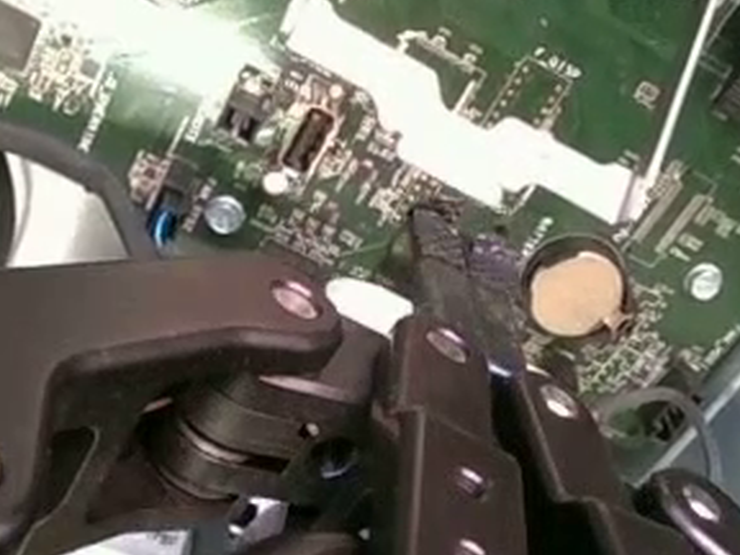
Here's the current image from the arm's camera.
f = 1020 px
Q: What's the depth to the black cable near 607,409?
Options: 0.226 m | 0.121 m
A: 0.226 m
